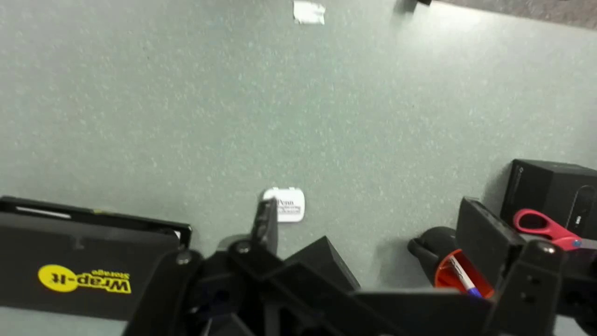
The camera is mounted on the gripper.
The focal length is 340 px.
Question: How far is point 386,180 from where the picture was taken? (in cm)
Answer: Close to 50 cm.

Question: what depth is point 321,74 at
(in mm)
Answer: That's 463 mm.

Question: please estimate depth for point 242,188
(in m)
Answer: The camera is 0.49 m from point 242,188.

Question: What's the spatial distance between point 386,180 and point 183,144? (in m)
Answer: approx 0.29 m

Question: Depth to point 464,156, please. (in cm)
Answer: Point 464,156 sits about 50 cm away.

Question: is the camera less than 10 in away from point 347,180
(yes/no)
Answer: No

